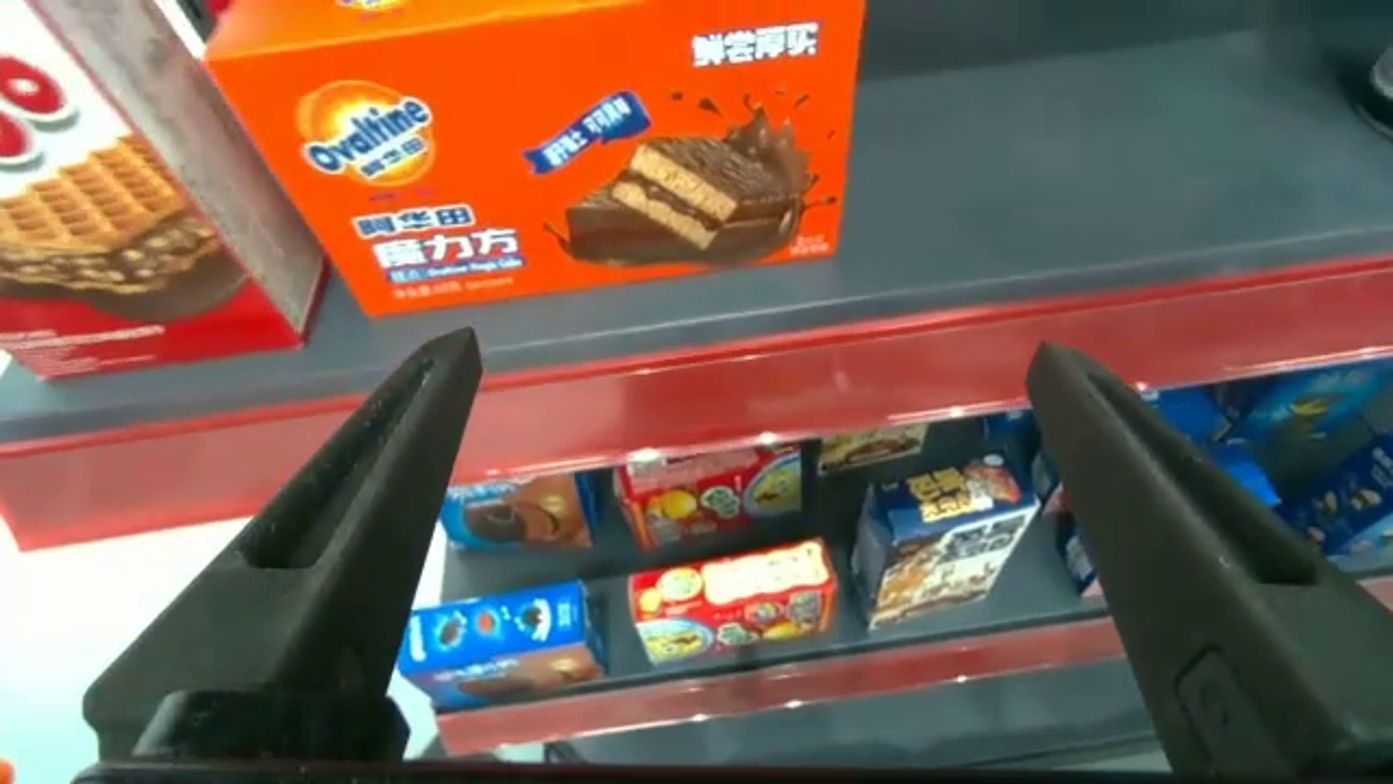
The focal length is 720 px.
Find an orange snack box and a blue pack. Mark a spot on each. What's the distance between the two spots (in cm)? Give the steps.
Orange snack box: at (712, 606), depth ≈ 50.8 cm
Blue pack: at (501, 645), depth ≈ 49.6 cm
Gap across the image ≈ 14.8 cm
Depth gap = 50.8 − 49.6 = 1.2 cm
Straight-line distance = √(gap across the image² + depth gap²) = √(14.8² + 1.2²) = 14.8 cm
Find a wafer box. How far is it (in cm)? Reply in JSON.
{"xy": [162, 258], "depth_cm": 20.3}
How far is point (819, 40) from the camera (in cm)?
18.7
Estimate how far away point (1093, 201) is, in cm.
26.7
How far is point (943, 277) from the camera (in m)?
0.24
